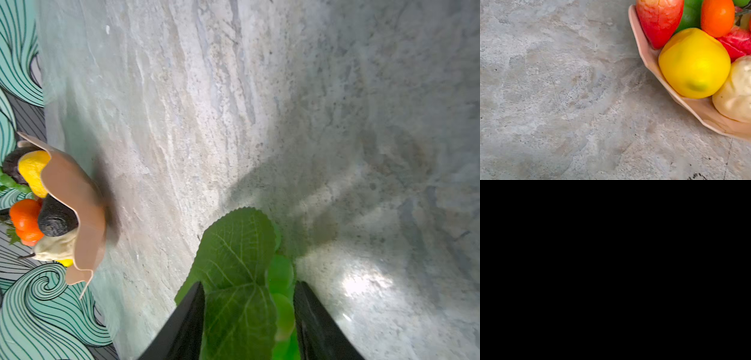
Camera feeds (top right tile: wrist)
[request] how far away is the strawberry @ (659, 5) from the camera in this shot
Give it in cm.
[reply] around 25.4 cm
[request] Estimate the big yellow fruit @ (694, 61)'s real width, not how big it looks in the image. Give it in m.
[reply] around 0.067 m
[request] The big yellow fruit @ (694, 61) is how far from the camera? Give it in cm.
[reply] around 24.5 cm
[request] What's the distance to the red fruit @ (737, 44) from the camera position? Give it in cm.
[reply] around 28.7 cm
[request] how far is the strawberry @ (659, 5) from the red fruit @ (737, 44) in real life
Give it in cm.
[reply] around 10.2 cm
